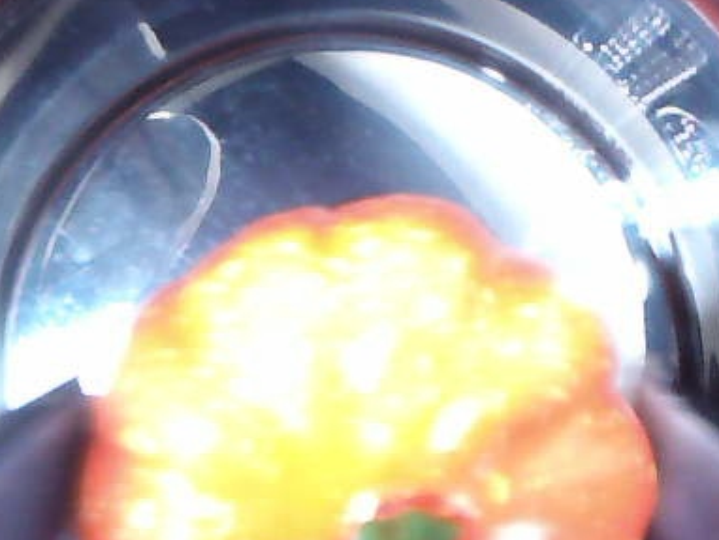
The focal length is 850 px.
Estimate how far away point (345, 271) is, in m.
0.098
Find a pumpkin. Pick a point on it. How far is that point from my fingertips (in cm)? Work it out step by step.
Where the fingertips would meet: pixel (364, 389), depth ≈ 13.4 cm
Pumpkin: pixel (369, 473), depth ≈ 9.3 cm
Forward = object depth - fingertip depth = 9.3 - 13.4 = -4.1 cm
Right of the fingertips ≈ 0.1 cm
Down from the fingertips ≈ 0.1 cm
Straight-line distance = √(forward² + right² + down²) = √((-4.1)² + 0.1² + 0.1²) = 4.1 cm
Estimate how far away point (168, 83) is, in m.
0.185
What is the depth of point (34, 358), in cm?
17.7
